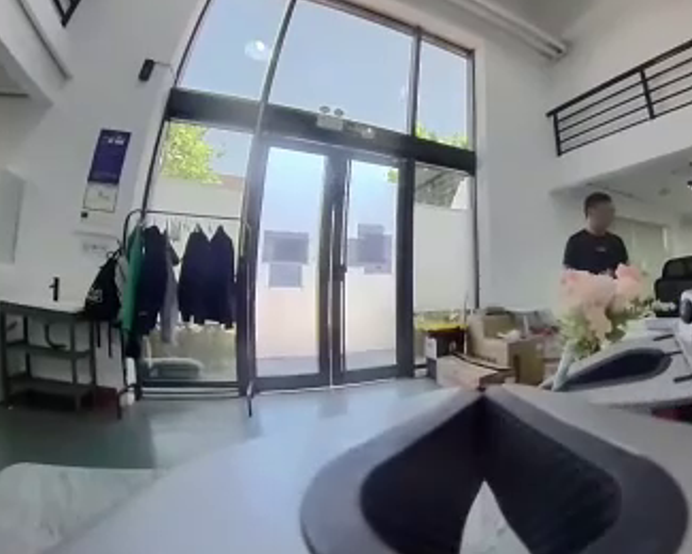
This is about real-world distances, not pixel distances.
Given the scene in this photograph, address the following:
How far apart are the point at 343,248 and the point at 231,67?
230.8 cm

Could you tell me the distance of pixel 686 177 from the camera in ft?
8.651

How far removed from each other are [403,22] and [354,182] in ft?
8.091

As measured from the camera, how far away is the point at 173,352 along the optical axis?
3.011 m

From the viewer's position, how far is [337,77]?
11.433 feet

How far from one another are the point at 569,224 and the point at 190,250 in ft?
15.562

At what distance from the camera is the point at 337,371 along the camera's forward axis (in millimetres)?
3385

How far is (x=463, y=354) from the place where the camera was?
126.03 inches

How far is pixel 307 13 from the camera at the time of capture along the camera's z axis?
3.373 meters

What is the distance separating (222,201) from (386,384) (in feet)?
7.952

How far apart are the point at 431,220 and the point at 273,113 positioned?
2.123 metres

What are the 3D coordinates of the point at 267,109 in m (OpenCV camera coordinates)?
(-0.914, -1.709, 3.258)

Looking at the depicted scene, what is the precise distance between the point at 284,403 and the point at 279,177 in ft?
7.120

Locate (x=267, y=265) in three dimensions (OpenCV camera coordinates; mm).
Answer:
(-784, -109, 3346)

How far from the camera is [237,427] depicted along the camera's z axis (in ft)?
7.903

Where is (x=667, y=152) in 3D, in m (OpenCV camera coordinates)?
(3.462, -1.360, 2.181)

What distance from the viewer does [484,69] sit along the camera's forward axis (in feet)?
11.752

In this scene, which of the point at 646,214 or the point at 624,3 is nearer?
the point at 624,3

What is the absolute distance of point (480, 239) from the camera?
366.7 cm
